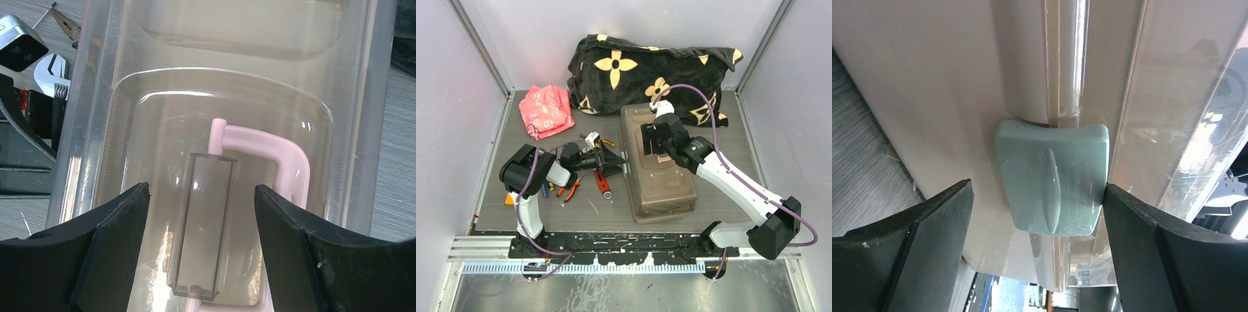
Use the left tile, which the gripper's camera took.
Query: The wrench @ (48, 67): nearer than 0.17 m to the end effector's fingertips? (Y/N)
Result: N
